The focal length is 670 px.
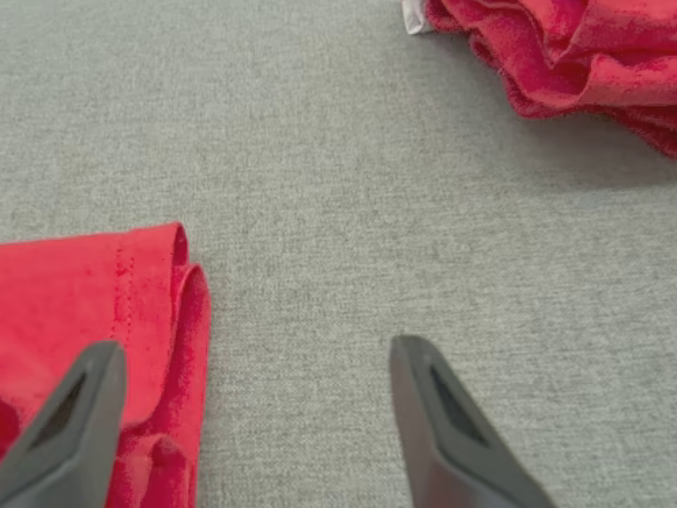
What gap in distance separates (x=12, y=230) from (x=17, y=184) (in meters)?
0.03

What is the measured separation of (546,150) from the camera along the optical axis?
0.24 meters

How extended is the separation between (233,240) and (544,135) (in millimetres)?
116

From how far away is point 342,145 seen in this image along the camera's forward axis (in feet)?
0.81

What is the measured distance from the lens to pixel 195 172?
0.23 m

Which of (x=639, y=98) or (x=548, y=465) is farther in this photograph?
(x=639, y=98)

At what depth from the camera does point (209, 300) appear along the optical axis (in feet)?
0.62

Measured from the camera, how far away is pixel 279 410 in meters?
0.17

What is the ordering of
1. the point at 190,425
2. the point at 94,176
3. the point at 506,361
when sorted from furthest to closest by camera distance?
1. the point at 94,176
2. the point at 506,361
3. the point at 190,425

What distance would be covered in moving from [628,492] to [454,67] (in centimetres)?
17.8

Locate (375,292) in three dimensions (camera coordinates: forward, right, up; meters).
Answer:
(0.198, 0.010, -0.011)

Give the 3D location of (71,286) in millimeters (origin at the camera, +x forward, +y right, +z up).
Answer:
(180, -75, -9)

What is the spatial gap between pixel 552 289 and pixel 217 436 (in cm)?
10.3

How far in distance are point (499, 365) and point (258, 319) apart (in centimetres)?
6.6

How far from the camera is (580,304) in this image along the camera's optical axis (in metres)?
0.20

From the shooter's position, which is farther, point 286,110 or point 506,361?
point 286,110

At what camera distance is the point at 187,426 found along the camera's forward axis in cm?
16.1

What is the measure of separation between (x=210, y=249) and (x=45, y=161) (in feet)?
0.27

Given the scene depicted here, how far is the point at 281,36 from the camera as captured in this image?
0.31 m

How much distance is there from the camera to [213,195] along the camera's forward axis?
22.6 cm

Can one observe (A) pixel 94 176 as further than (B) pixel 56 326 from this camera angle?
Yes

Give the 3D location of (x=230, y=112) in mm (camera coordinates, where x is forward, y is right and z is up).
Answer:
(261, -42, 55)

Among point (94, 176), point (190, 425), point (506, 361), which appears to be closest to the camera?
point (190, 425)
